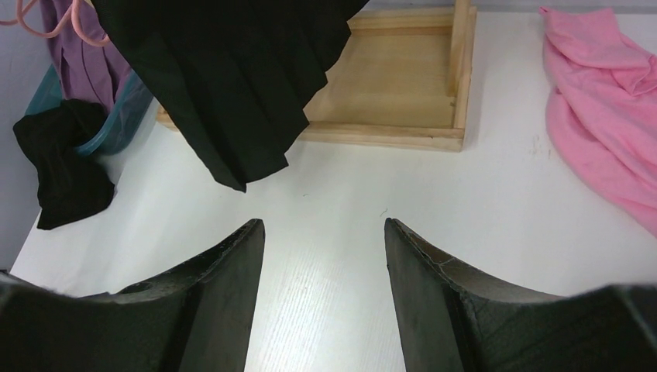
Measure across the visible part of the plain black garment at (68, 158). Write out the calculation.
Real size ≈ 23.4 cm
Edge pixels: (56, 108), (83, 218)
Apparent size = √((83 − 56)² + (218 − 108)²) = 113 px
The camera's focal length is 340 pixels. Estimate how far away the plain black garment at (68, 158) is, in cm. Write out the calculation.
Depth = focal length × real size ÷ apparent size = 340 × 23.4 ÷ 113 = 70.4 cm
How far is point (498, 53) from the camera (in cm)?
55.7
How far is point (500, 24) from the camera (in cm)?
57.2
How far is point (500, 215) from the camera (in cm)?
48.1
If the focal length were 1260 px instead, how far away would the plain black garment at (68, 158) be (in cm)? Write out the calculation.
Depth = focal length × real size ÷ apparent size = 1260 × 23.4 ÷ 113 = 260.9 cm
